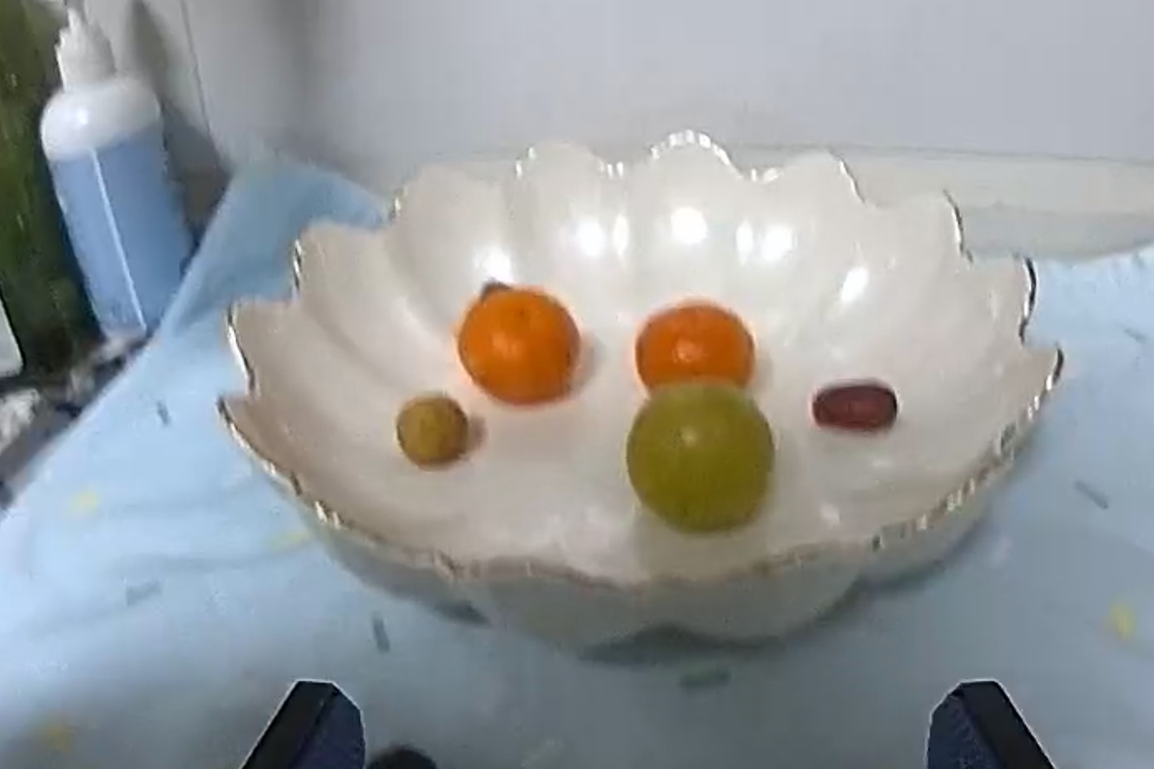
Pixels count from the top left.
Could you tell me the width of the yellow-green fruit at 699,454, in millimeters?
47 millimeters
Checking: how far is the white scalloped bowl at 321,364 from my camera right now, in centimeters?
37.8 centimeters
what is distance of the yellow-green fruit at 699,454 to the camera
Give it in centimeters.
32.3 centimeters
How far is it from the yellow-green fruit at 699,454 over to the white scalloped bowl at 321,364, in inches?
6.1 inches
